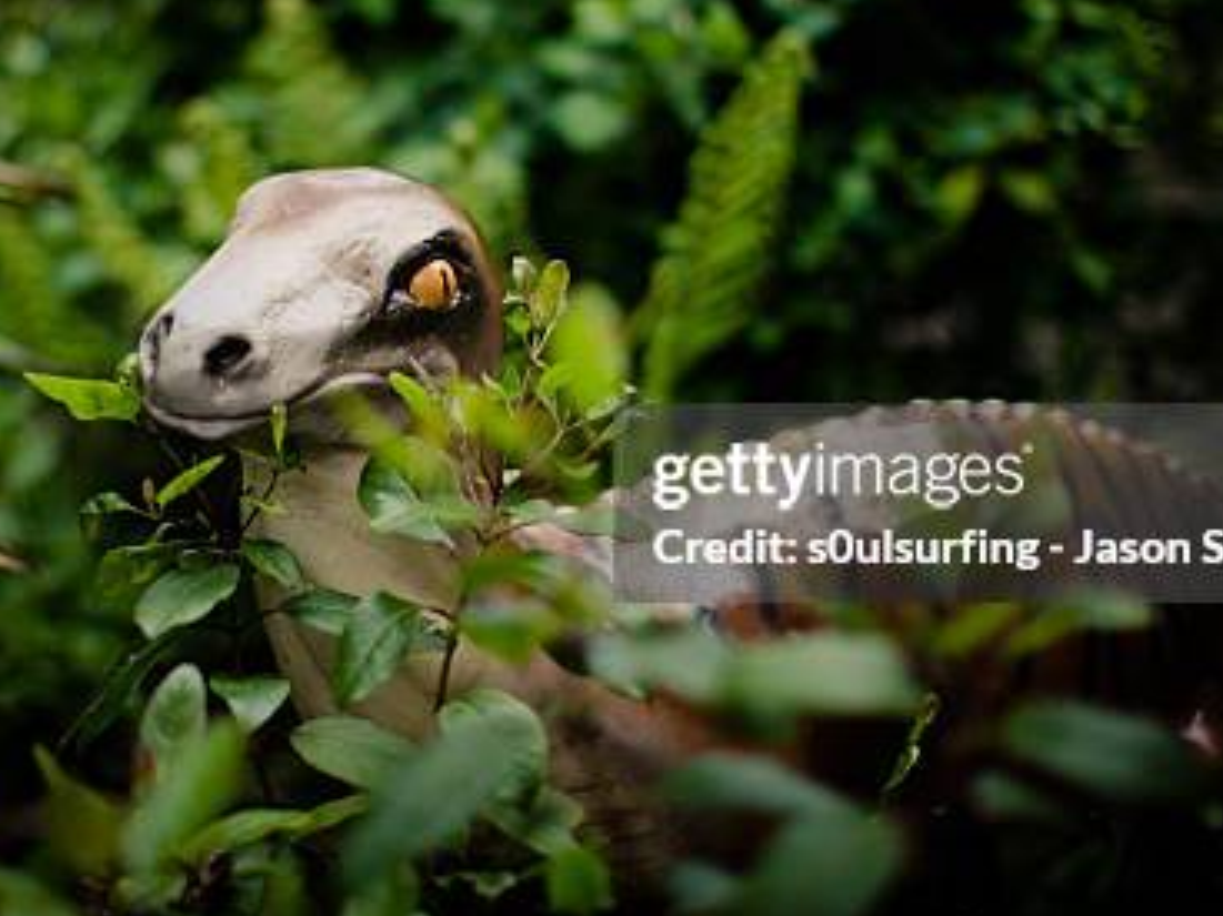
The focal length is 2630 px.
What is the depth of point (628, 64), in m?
2.282
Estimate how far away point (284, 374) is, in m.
1.264
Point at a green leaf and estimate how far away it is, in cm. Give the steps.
Location: (724, 221)
Endpoints: (661, 398), (794, 34)
Size in pixels = √((794 − 661)² + (398 − 34)²) = 388 px
Actual size ≈ 30.5 cm
Distance = focal length × actual size / size in pixels = 2630 × 30.5 / 388 = 206.7 cm
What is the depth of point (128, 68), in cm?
261.8
